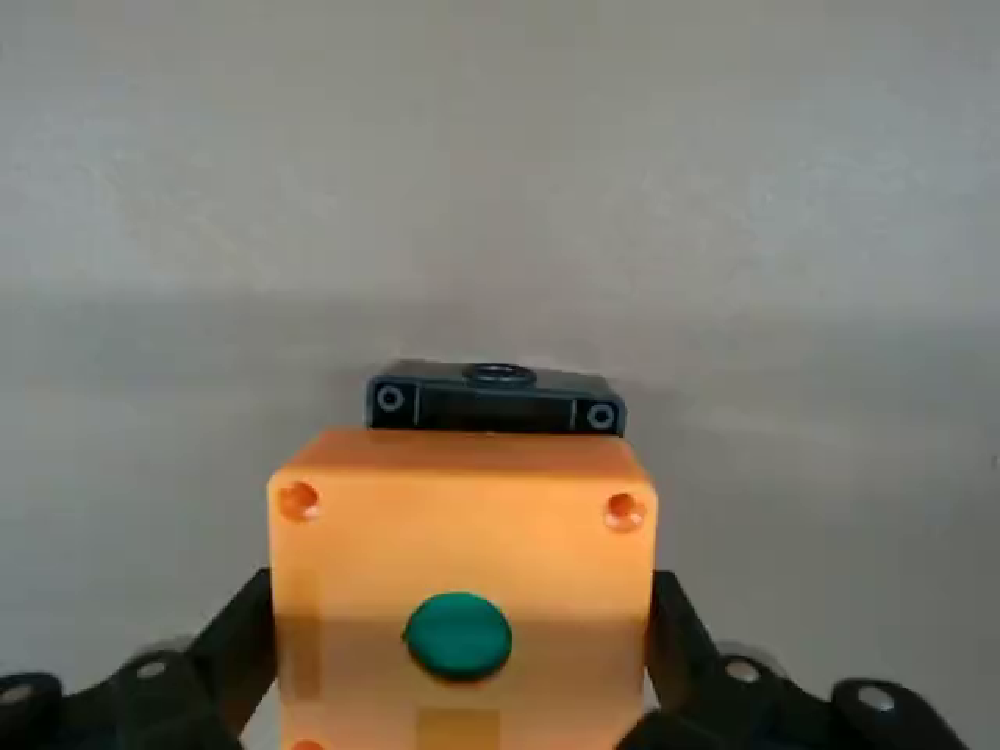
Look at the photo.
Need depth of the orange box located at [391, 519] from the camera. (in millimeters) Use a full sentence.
In this image, the depth of the orange box located at [391, 519] is roughly 119 mm.
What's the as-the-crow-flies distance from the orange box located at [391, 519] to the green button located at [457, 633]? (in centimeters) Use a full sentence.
The orange box located at [391, 519] and the green button located at [457, 633] are 2.7 cm apart.
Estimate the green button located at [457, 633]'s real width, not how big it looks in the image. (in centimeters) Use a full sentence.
From the image, the width of the green button located at [457, 633] is estimated at 2.0 cm.
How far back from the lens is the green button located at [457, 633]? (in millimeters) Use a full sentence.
In camera coordinates, the green button located at [457, 633] has a depth of 121 mm.
